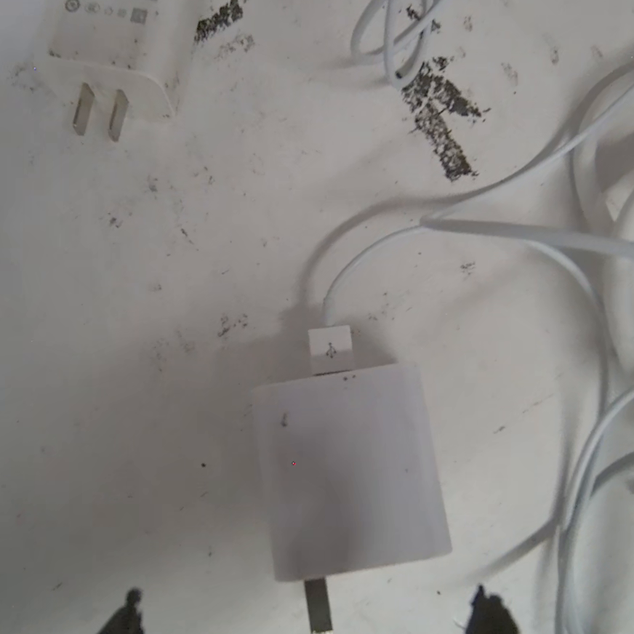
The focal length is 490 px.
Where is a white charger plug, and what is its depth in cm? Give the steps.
Location: (347, 473)
Edge pixels: (263, 490), (434, 460)
Size in pixels = √((434 − 263)² + (490 − 460)²) = 174 px
Physical size ≈ 4.8 cm
Distance = focal length × physical size ÷ size in pixels = 490 × 4.8 ÷ 174 = 13.5 cm
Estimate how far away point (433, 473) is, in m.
0.136
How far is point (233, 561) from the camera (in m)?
0.158
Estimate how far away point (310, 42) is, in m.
0.188
